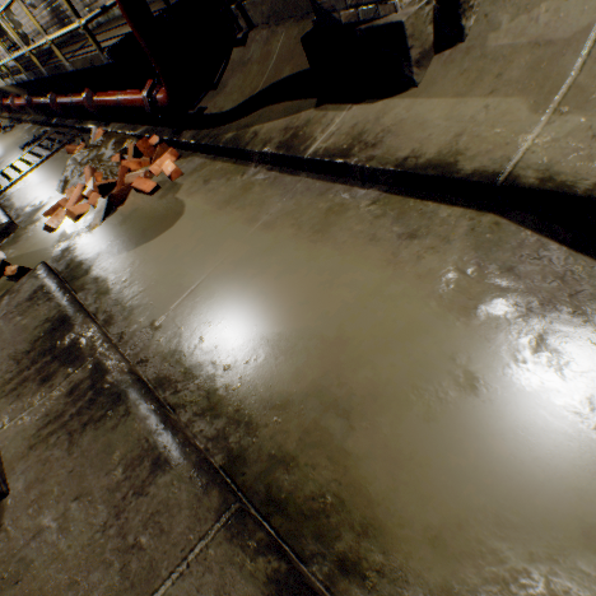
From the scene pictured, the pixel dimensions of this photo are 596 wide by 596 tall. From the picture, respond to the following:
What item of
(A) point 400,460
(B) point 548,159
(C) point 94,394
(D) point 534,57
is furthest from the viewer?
(D) point 534,57

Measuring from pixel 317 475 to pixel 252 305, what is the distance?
94cm

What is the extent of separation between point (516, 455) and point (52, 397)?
6.77 ft

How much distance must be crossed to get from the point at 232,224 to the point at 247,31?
2623 mm

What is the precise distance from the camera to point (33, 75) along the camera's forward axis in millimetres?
6044

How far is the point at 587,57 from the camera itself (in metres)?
1.95

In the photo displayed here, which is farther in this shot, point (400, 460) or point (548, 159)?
point (548, 159)

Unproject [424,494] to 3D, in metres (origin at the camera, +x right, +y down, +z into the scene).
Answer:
(0.40, 0.63, 1.36)

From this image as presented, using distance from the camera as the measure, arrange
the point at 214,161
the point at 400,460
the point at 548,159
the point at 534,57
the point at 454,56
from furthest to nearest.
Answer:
1. the point at 214,161
2. the point at 454,56
3. the point at 534,57
4. the point at 548,159
5. the point at 400,460

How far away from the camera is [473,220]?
190 centimetres

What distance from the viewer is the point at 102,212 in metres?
3.60

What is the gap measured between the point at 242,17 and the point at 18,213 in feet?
11.7

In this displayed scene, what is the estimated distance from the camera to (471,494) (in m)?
1.34

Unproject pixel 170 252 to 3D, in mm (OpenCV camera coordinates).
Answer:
(-902, -320, 2794)

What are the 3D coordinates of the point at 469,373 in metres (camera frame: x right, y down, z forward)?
(0.62, 0.27, 1.53)

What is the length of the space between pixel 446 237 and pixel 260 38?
3125mm

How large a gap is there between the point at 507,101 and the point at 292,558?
2.24 m

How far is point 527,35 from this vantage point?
7.13 ft

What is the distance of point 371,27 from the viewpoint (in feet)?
7.83

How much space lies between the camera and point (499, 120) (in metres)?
2.05

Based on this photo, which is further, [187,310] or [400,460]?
[187,310]

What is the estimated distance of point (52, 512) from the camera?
154 cm

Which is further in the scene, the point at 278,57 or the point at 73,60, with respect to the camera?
the point at 73,60
